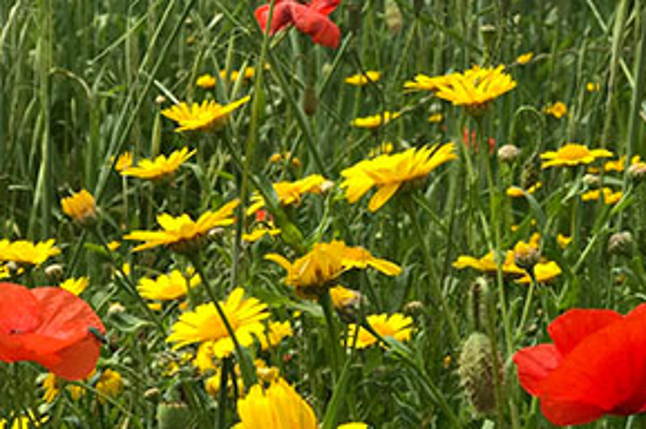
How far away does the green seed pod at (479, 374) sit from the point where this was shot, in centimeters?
approximately 74.9 cm
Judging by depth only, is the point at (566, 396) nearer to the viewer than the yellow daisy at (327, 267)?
yes
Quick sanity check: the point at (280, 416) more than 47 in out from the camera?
no
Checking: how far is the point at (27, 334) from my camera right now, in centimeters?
approximately 84.5 cm
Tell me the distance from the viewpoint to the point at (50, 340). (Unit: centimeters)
approximately 83.2 cm
